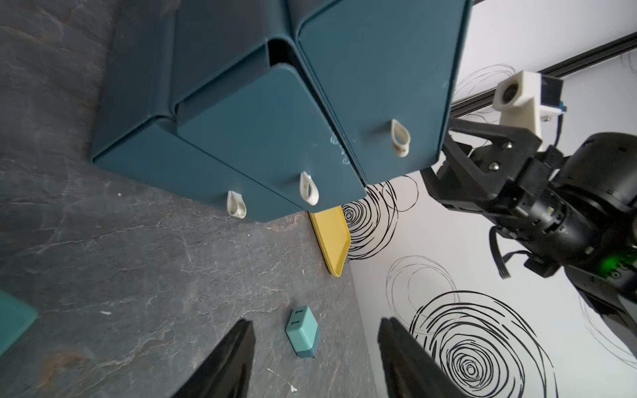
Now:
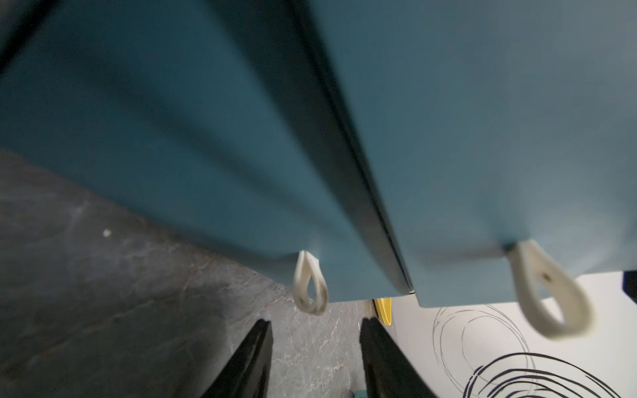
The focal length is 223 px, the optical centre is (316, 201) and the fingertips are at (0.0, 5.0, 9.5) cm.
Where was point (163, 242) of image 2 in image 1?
[145, 200]
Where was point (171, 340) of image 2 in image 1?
[154, 243]
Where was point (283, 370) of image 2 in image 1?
[226, 277]
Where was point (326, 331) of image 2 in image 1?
[265, 266]
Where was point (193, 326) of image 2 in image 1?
[165, 241]
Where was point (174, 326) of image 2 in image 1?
[154, 238]
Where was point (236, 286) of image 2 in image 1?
[190, 226]
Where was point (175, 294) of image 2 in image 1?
[154, 224]
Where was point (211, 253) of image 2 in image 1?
[173, 207]
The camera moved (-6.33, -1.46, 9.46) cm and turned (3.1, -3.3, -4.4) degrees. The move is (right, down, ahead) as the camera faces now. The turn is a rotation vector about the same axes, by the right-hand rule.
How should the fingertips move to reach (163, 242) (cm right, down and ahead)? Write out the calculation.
In image 1: (145, 200)
Lens distortion: small
Corrected for the turn = (145, 200) rotated by (-3.1, 3.3, 4.4) degrees = (165, 200)
Disparity in y = 200 − 242 = -42 px
Pixels from centre = 200 − 201 = -1 px
Depth = (focal length × move down − pixels from centre × move ahead) / disparity = (223 × (-1.46) − (-1) × 9.46) / (-42) = (-325.58 − (-9.46)) / (-42) = -316.12 / (-42) = 7.5 cm
Right of the camera = (x − centre x) × depth / focal length = (163 − 316) × 7.5 / 223 = -5.1 cm
Down from the camera = (y − centre y) × depth / focal length = (242 − 201) × 7.5 / 223 = 1.4 cm
Offset = (right, down, depth) − fingertips = (-5.1, 1.4, 7.5) − (0.0, 5.0, 9.5) = (-5.1, -3.6, -2.0) cm
Would closing now pinch that exact spot? no
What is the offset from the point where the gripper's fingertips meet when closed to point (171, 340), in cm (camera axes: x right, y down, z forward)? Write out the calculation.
In image 1: (154, 243)
Lens distortion: small
Corrected for the turn = (154, 243) rotated by (-3.1, 3.3, 4.4) degrees = (168, 242)
Disparity in y = 242 − 340 = -98 px
Pixels from centre = 242 − 201 = 41 px
Depth = (focal length × move down − pixels from centre × move ahead) / disparity = (223 × (-1.46) − 41 × 9.46) / (-98) = (-325.58 − 387.86) / (-98) = -713.44 / (-98) = 7.3 cm
Right of the camera ≈ -4.7 cm
Down from the camera ≈ 4.3 cm
Offset = (right, down, depth) − fingertips = (-4.7, 4.3, 7.3) − (0.0, 5.0, 9.5) = (-4.7, -0.7, -2.2) cm
Would closing now pinch that exact spot? maybe
